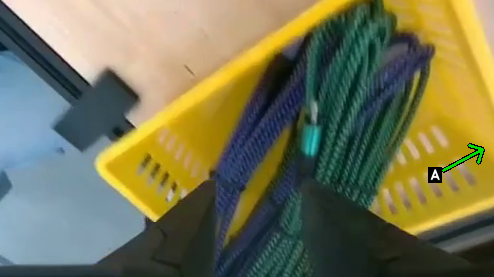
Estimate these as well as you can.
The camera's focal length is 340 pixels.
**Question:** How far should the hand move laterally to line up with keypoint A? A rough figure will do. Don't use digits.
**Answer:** four inches to the right

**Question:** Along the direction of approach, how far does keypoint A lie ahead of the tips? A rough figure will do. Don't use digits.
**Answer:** two inches

